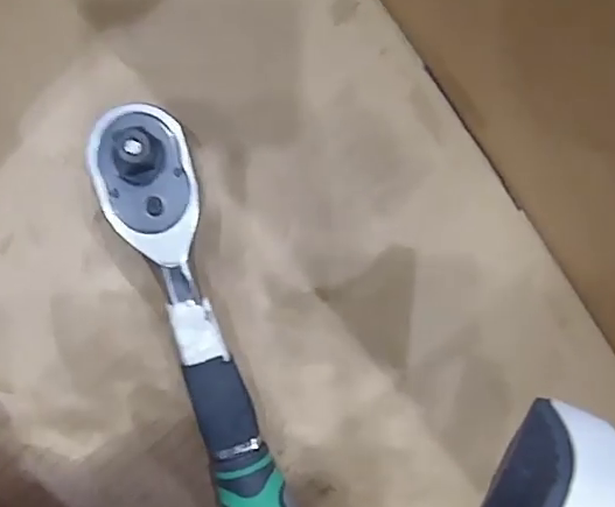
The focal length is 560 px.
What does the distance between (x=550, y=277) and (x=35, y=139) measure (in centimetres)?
18.7

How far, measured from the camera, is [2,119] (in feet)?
0.612

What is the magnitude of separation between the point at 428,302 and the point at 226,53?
4.32 inches

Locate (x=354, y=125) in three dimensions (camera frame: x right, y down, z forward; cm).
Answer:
(1.5, -4.0, 20.2)

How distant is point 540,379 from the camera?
21.8 cm

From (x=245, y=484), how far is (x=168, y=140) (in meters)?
0.116

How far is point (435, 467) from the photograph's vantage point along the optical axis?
215mm

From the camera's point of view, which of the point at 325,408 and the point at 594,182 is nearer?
the point at 594,182

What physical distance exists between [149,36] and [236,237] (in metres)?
0.069

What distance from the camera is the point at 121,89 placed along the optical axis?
7.52 inches

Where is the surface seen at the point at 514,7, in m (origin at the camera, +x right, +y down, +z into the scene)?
(0.046, -0.054, 0.142)

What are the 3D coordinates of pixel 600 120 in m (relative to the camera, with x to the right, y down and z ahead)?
(0.067, -0.029, 0.141)

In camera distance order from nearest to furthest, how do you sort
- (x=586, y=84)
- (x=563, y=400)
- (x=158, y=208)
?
(x=586, y=84) → (x=158, y=208) → (x=563, y=400)

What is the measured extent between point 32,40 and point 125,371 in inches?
4.48

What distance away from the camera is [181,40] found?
0.192 meters

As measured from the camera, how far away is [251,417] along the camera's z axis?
19.0 centimetres

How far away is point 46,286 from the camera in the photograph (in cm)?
19.2

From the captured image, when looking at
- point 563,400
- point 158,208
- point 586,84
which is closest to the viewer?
point 586,84

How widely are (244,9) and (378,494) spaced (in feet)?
0.593

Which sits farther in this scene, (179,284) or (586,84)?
(179,284)

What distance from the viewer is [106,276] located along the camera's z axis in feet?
0.640

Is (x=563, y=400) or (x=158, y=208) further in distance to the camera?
(x=563, y=400)

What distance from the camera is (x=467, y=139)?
0.681ft
